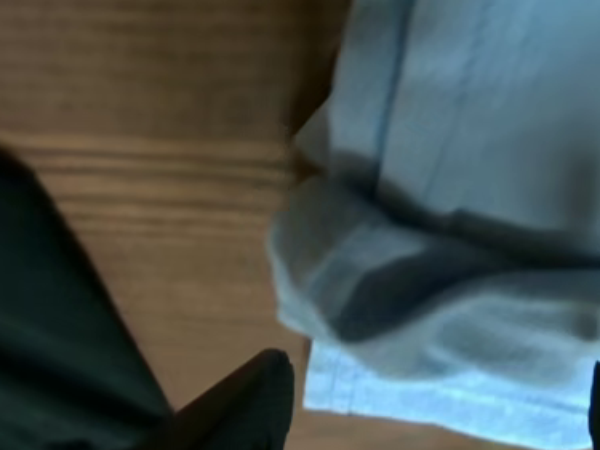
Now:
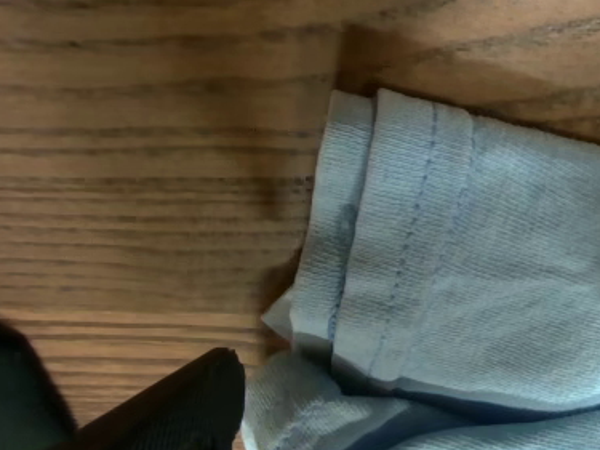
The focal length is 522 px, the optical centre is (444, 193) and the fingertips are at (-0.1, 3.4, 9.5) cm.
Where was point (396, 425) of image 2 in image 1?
[450, 264]
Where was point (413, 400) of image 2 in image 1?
[469, 240]
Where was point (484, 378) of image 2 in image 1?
[559, 213]
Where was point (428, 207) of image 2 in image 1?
out of view
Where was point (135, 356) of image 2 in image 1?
[152, 195]
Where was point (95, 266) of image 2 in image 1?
[97, 76]
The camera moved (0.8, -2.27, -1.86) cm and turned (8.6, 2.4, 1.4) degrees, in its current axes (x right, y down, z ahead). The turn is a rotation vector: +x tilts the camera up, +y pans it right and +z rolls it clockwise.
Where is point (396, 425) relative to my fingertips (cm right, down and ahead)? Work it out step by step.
Match in image 1: (450, 264)
Lens distortion: small
Without the rotation = (450, 264) rotated by (-8.6, -2.4, -1.4) degrees = (431, 346)
Shift in y = 346 - 425 = -79 px
Pixels from centre = 346 - 193 = 153 px
Depth = (focal length × move down - pixels from centre × move ahead) / shift = (522 × (-2.27) - 153 × (-1.86)) / (-79) = (-1184.94 - (-284.58)) / (-79) = -900.36 / (-79) = 11.4 cm
Right of the camera = (x - centre x) × depth / focal length = (396 - 444) × 11.4 / 522 = -1.0 cm
Down from the camera = (y - centre y) × depth / focal length = (425 - 193) × 11.4 / 522 = 5.1 cm
From the fingertips = (right, down, depth) - fingertips = (-1.0, 5.1, 11.4) - (-0.1, 3.4, 9.5) = (-0.9, 1.7, 1.9) cm
Would closing now pinch that exact spot? no
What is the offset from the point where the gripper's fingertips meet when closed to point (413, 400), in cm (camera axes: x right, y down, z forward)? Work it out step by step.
Match in image 1: (469, 240)
Lens distortion: small
Without the rotation = (469, 240) rotated by (-8.6, -2.4, -1.4) degrees = (450, 320)
Shift in y = 320 - 400 = -80 px
Pixels from centre = 320 - 193 = 127 px
Depth = (focal length × move down - pixels from centre × move ahead) / shift = (522 × (-2.27) - 127 × (-1.86)) / (-80) = (-1184.94 - (-236.22)) / (-80) = -948.72 / (-80) = 11.9 cm
Right of the camera = (x - centre x) × depth / focal length = (413 - 444) × 11.9 / 522 = -0.7 cm
Down from the camera = (y - centre y) × depth / focal length = (400 - 193) × 11.9 / 522 = 4.7 cm
From the fingertips = (right, down, depth) - fingertips = (-0.7, 4.7, 11.9) - (-0.1, 3.4, 9.5) = (-0.6, 1.3, 2.4) cm
Would closing now pinch that exact spot? no
